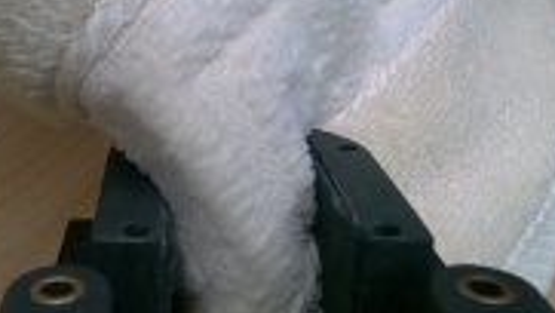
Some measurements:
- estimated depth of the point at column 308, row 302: 92 millimetres
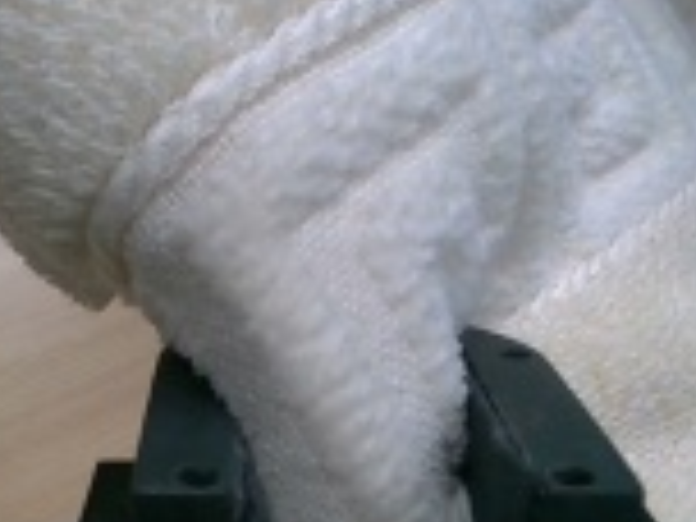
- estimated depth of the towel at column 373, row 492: 85 millimetres
